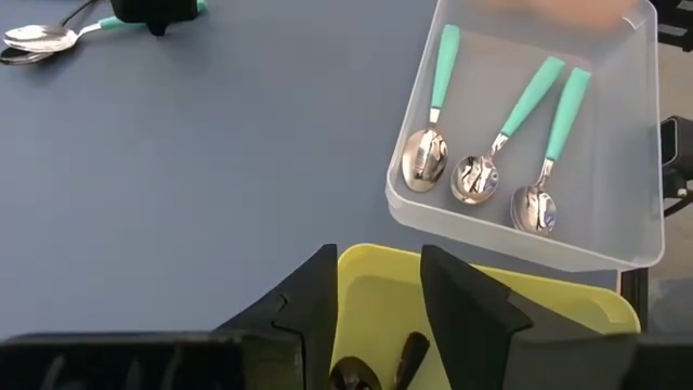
sideways move to the yellow tray at [563, 298]: 13.2 cm to the right.
Image-frame vertical shift to point the jaws at the yellow tray at [563, 298]: Down.
camera depth of the yellow tray at [563, 298]: 23.2 cm.
